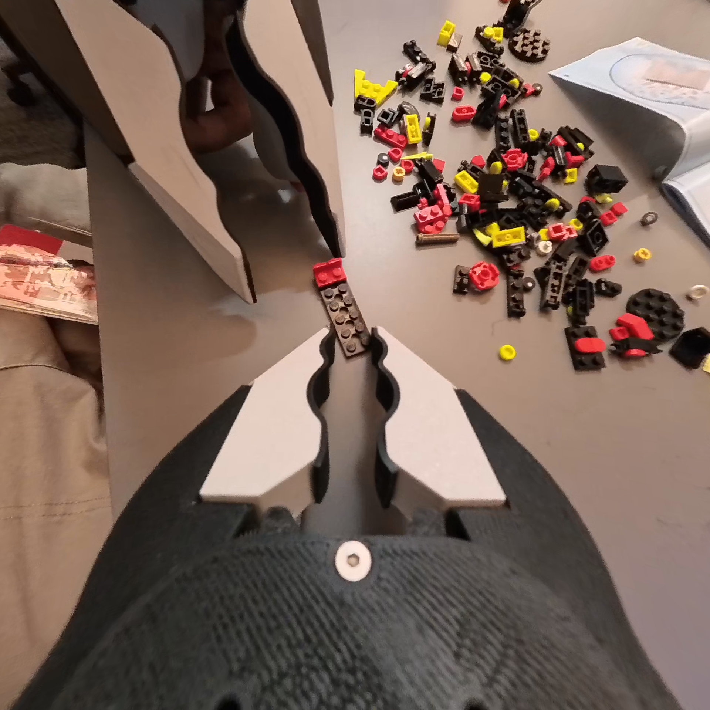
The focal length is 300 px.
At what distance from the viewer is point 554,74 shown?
0.731ft

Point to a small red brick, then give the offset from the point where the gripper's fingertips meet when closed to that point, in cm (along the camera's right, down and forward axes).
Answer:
[328,271], offset (-1.4, -3.0, 0.8)

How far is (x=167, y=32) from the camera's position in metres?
0.115

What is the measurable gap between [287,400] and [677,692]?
0.206 metres

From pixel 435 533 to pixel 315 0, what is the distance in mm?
186

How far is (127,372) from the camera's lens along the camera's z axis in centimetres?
14.3

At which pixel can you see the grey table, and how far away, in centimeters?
(351,444), 14.3 centimeters

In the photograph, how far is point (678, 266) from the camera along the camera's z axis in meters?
0.186

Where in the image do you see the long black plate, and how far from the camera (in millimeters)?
(345, 321), 157 millimeters

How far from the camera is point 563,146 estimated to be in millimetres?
198

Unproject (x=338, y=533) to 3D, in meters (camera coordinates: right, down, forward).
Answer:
(-0.007, 0.079, 0.132)

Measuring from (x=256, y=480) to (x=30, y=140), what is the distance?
5.110ft

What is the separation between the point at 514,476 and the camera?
0.222ft

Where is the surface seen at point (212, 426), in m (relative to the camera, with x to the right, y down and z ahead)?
(-0.038, 0.019, 0.080)

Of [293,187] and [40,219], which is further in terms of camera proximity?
[40,219]

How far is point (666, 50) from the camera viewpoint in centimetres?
23.3

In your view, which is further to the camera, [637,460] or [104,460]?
[104,460]

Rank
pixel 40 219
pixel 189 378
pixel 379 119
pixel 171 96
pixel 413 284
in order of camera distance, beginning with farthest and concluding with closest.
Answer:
1. pixel 40 219
2. pixel 379 119
3. pixel 413 284
4. pixel 189 378
5. pixel 171 96

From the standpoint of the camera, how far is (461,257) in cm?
17.6

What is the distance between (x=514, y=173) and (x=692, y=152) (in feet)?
0.382
